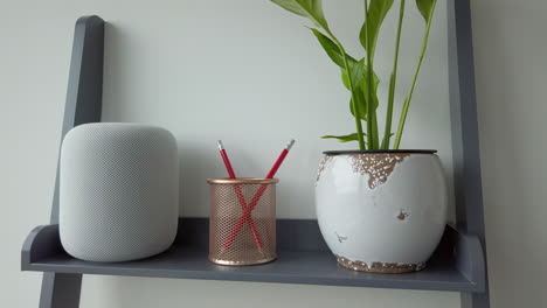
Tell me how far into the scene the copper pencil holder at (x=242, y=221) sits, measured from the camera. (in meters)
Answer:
0.617 meters.
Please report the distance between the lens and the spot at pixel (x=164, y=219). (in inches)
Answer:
25.4 inches.
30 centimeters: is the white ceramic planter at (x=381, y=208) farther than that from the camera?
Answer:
Yes.
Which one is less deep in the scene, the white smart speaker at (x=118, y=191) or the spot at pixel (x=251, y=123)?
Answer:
The white smart speaker at (x=118, y=191).
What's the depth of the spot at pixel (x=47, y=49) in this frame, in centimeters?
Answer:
79.8 centimeters.
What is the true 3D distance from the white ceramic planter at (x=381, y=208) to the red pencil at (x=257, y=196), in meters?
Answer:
0.161 meters.
